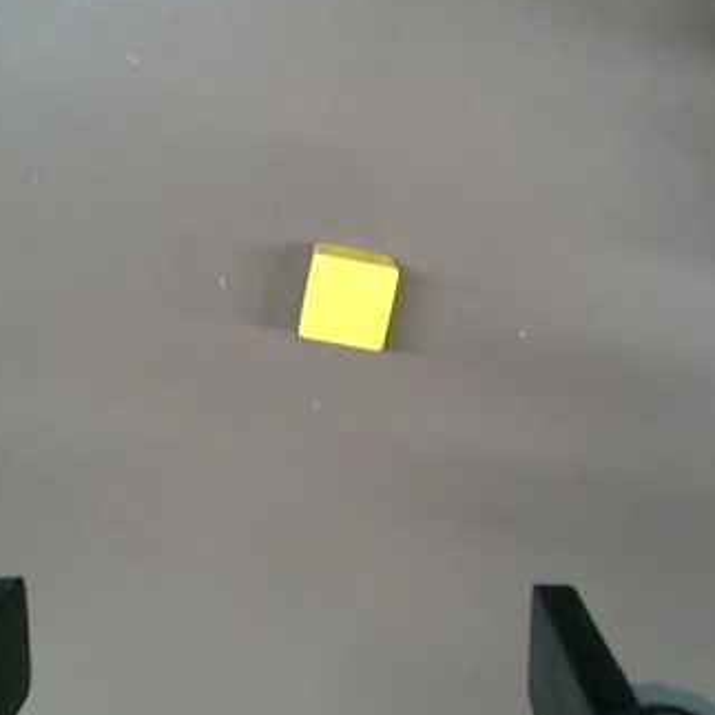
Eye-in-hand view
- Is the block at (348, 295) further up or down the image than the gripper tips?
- up
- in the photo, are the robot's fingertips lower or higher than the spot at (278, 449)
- lower
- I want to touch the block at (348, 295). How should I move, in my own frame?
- 0.6 inches right, 0.8 inches up and 13.1 inches forward
